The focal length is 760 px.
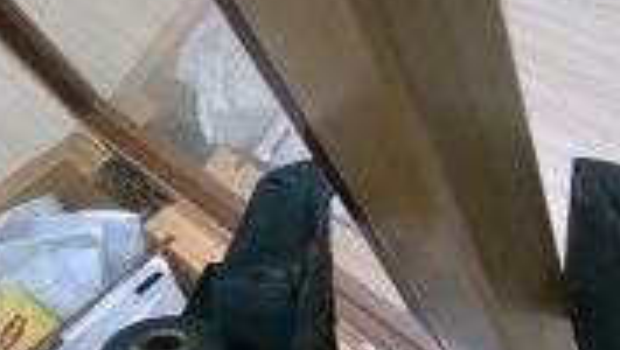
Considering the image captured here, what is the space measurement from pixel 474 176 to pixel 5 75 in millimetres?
467

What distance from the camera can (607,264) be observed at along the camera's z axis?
0.281 ft

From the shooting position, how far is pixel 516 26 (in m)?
0.416

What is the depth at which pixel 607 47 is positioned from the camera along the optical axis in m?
0.389

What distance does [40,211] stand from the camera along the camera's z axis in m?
0.287

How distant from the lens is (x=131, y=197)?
27.9 cm

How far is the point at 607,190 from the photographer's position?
9.1 cm

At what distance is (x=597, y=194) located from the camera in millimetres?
91

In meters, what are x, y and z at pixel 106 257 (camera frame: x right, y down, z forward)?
(-0.069, 0.028, 0.269)

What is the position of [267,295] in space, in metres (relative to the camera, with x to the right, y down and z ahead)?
(-0.004, 0.011, 0.072)

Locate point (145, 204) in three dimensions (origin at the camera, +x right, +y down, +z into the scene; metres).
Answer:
(-0.057, 0.010, 0.275)

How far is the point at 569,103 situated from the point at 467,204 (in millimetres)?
312

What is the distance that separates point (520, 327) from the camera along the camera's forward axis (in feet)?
0.317

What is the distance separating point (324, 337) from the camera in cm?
8.6

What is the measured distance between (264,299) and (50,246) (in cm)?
21.4
